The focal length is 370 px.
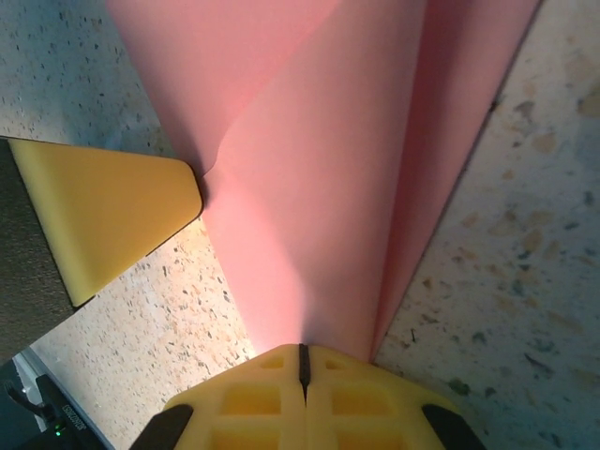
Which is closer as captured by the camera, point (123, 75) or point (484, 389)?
point (484, 389)

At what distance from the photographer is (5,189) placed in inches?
2.68

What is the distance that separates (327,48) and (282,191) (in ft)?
0.101

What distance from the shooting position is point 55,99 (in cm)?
15.5

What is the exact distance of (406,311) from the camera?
7.1 centimetres

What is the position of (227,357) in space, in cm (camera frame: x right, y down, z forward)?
(-2.5, 4.3, 12.3)

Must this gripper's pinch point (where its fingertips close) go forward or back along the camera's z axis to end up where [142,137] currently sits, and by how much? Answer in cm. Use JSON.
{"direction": "forward", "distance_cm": 2.4}

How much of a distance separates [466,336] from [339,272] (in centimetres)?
2.7

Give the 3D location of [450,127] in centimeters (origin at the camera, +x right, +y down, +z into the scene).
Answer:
(2.3, -1.5, 5.6)

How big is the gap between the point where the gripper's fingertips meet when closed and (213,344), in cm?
4.7

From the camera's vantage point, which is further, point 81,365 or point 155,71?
point 81,365

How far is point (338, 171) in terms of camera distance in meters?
0.071

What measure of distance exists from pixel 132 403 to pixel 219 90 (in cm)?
20.3

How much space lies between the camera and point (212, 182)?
0.098 meters

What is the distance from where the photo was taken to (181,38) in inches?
3.54

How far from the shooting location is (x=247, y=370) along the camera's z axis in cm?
7.5

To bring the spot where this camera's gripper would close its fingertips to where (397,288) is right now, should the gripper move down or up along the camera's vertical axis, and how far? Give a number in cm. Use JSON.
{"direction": "up", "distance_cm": 2.3}

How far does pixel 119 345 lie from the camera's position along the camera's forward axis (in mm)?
197

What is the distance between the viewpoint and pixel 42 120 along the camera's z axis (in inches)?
6.80

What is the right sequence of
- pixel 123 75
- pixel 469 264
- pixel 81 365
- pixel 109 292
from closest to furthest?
pixel 469 264 < pixel 123 75 < pixel 109 292 < pixel 81 365

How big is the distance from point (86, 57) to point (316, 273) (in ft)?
0.369

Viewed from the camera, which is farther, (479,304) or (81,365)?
(81,365)

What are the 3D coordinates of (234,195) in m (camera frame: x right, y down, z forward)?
(-0.017, -0.008, 0.093)

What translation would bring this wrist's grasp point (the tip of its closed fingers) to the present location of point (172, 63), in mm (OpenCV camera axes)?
(-35, -78, 2)

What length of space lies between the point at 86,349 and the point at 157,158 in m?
0.218

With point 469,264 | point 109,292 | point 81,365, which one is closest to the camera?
point 469,264

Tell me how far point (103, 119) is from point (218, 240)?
6.9 centimetres
